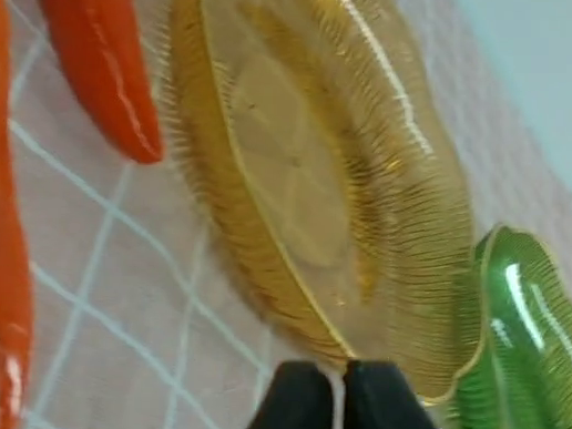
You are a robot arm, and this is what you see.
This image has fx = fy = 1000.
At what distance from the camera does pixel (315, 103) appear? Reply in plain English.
Pixel (315, 103) lies at roughly 20.5 inches from the camera.
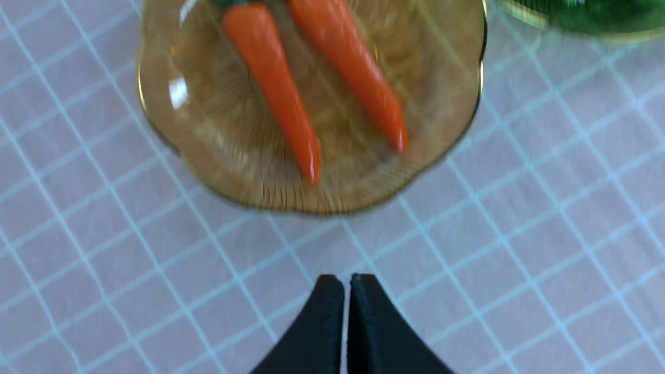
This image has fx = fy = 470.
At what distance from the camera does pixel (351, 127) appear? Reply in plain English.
Pixel (351, 127) lies at roughly 14.7 inches from the camera.
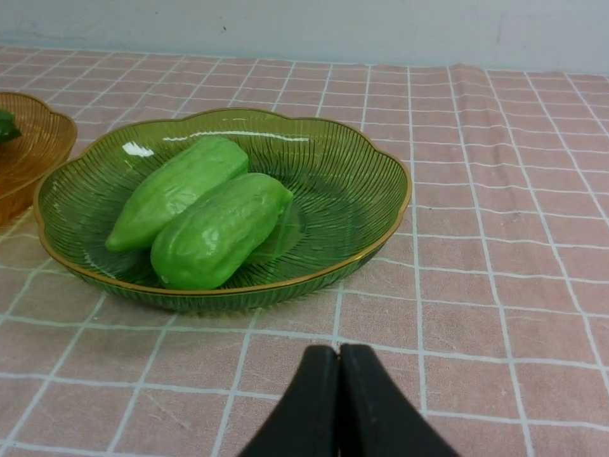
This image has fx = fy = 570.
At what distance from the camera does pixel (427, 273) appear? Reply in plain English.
Pixel (427, 273) lies at roughly 14.7 inches from the camera.
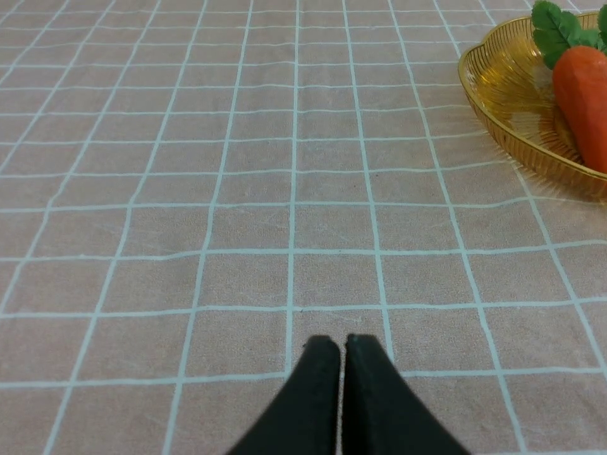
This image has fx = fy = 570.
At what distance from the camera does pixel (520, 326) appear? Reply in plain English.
Pixel (520, 326) lies at roughly 10.8 inches from the camera.
